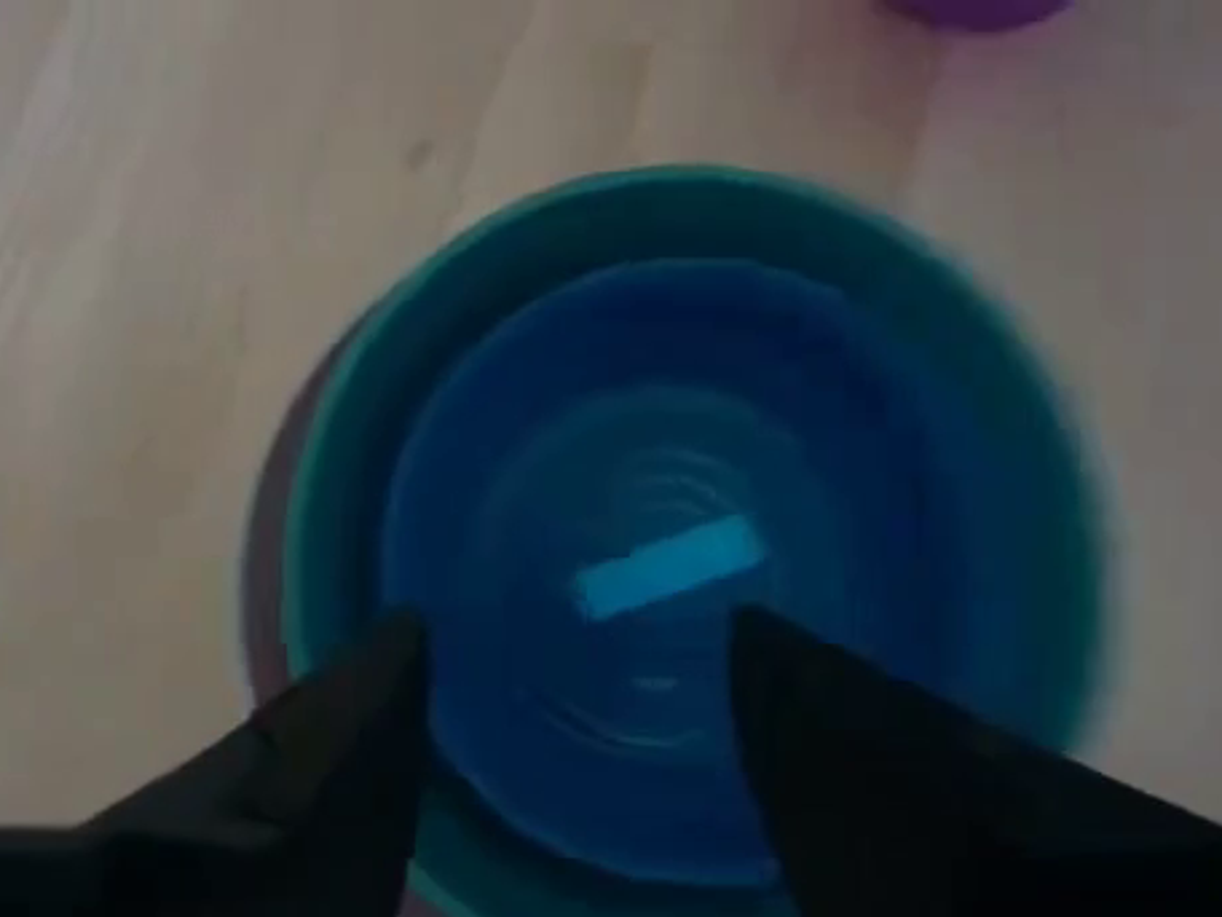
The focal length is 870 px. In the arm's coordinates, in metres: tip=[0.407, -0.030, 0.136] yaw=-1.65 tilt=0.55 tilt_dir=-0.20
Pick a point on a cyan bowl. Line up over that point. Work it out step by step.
Cyan bowl: pixel (1038, 505)
Going straight down, the gripper lands at: (531, 650)
Gap right in the image ≈ 0.095 m
Gap up in the image ≈ 0.027 m
Image right, in the arm's axes = (cos(yaw), sin(yaw)) = (cos(-1.65), sin(-1.65)) = (-0.079, -0.997)
Image up, in the arm's axes = (-sin(yaw), cos(yaw)) = (0.997, -0.079)
Move = gap right * image right + gap up * image up = 0.095 * (-0.079, -0.997) + 0.027 * (0.997, -0.079) = (0.019, -0.097) m
Target = tip + move = (0.407, -0.030) + (0.019, -0.097) = (0.426, -0.127) m
Length of the move = sqrt(0.019^2 + (-0.097)^2) = 0.099 m
Already lined up (within 0.02 m)? 0.099 >= 0.02, so no
